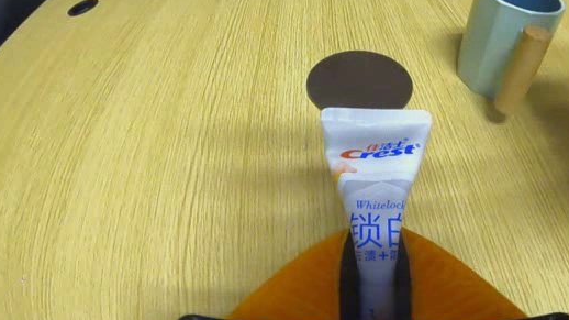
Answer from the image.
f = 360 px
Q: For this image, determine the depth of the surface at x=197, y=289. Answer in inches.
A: 8.0 in.
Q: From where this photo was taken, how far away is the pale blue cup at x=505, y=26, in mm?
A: 193 mm.
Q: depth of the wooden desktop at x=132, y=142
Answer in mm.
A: 272 mm.
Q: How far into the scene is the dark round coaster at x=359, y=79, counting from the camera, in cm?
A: 28.6 cm.
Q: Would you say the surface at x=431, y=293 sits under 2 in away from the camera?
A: No.
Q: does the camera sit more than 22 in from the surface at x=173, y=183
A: No.
